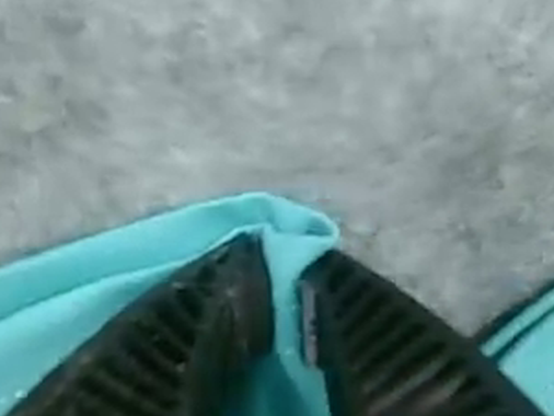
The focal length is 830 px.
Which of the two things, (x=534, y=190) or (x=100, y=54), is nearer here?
(x=100, y=54)

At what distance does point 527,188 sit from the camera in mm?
141

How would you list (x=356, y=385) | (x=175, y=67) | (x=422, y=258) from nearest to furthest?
(x=356, y=385), (x=175, y=67), (x=422, y=258)

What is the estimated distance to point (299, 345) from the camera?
0.132m

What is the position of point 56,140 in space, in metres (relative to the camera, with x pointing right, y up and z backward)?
(-0.033, 0.010, -0.126)

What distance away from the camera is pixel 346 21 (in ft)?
0.400

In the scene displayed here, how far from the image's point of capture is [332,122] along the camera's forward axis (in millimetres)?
130

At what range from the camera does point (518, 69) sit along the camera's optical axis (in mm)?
129

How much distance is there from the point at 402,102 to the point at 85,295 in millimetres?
57

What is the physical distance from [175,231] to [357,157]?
1.23 inches

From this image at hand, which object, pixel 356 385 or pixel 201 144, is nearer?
pixel 356 385

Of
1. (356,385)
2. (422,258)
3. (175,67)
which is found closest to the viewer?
(356,385)

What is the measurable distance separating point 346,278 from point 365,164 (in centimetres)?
2.2

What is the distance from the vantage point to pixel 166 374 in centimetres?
10.4

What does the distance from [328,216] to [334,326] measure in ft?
0.099

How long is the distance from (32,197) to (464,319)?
78 millimetres

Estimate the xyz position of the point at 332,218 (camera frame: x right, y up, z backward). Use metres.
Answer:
(0.009, -0.002, -0.138)

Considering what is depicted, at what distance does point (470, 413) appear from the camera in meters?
0.095

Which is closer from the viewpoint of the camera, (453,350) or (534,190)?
(453,350)

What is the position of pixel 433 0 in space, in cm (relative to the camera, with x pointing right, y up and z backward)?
(2.3, 3.1, -12.2)

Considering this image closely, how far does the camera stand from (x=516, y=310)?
0.502 ft

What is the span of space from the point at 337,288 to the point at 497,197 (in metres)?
0.039

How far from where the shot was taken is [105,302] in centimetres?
13.0
